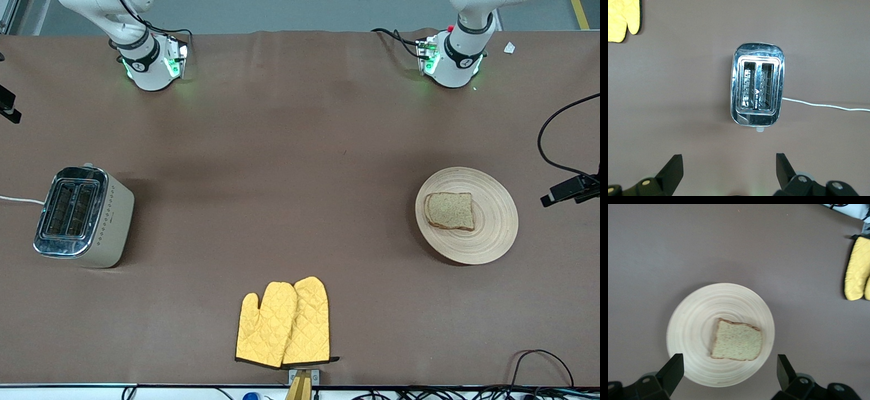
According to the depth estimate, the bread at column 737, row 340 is 18.5 inches from the camera.
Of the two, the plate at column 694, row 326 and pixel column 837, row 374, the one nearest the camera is the plate at column 694, row 326.
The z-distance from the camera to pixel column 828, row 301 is 22.7 inches.
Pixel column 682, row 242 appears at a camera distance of 16.6 inches.
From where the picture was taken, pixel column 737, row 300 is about 18.1 inches away.
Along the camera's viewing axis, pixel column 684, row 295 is 17.5 inches out.
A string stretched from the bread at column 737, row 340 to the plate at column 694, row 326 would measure 5.1 inches.
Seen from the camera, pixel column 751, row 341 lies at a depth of 18.7 inches.
